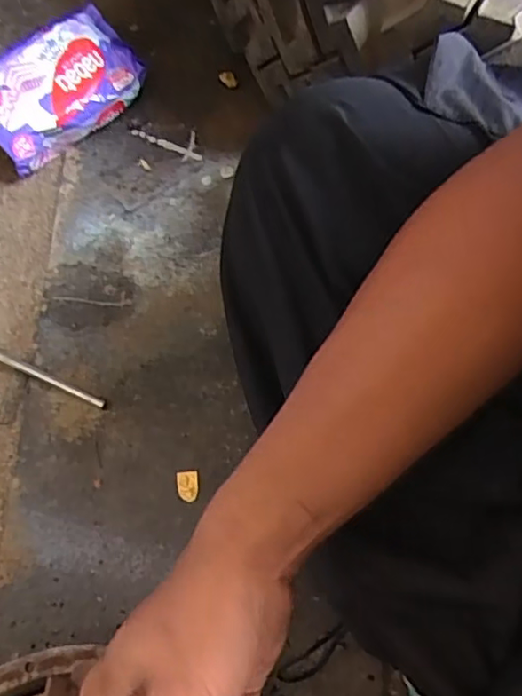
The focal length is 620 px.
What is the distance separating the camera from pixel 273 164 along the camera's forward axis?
1.128ft

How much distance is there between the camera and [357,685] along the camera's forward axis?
1.355ft

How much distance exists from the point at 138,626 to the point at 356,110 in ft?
0.884

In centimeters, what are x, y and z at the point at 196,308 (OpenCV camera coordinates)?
(-5.6, -3.3, 54.0)

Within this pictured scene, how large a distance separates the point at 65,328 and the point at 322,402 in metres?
0.332

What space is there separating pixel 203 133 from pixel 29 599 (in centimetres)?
43.9

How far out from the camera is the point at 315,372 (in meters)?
0.289

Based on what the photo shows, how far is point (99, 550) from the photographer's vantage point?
461 mm

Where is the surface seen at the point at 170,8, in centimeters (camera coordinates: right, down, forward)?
(-9.3, -34.9, 67.5)

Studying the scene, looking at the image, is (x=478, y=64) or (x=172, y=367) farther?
(x=172, y=367)

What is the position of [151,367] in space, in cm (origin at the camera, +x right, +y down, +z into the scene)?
(-9.2, 1.7, 52.1)

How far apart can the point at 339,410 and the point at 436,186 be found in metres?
0.119

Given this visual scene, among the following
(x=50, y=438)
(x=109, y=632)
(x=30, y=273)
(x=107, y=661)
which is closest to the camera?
(x=107, y=661)

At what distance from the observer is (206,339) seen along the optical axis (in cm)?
52.8

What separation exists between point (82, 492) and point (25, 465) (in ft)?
0.173

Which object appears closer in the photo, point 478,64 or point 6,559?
point 478,64

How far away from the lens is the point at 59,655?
1.234 feet

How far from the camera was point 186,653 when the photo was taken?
9.41 inches

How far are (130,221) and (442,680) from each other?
44.9 cm

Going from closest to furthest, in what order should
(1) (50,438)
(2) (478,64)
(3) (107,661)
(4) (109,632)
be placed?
(3) (107,661) < (2) (478,64) < (4) (109,632) < (1) (50,438)

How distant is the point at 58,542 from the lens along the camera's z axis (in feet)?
1.526

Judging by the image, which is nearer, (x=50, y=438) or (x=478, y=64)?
(x=478, y=64)

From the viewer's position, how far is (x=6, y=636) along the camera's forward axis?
17.19 inches
